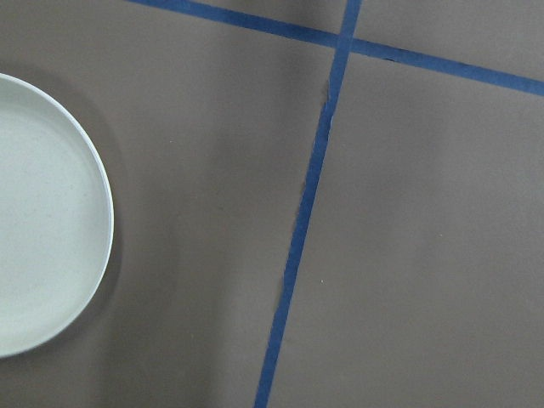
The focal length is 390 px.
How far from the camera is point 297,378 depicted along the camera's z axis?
30.2 cm

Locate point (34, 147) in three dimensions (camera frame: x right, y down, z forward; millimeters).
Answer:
(-177, -41, 291)

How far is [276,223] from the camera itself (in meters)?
0.295

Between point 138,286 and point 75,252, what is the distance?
0.053 m

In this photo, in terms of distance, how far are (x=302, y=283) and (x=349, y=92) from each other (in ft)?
0.481

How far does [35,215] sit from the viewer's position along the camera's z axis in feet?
0.972

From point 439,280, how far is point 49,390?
314mm

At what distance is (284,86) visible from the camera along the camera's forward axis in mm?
289

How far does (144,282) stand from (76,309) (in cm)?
4.9

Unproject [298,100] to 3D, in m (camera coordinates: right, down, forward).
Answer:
(0.019, -0.075, 0.290)

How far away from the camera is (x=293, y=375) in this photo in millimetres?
302

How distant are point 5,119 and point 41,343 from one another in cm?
16.6

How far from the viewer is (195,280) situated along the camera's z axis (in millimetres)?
299

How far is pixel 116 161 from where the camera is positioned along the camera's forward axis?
0.969ft

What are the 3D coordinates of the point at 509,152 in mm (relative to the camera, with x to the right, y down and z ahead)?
(174, -37, 289)

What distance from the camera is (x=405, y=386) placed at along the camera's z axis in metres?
0.301

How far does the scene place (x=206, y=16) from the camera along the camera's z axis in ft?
0.942

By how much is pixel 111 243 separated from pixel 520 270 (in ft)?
0.999
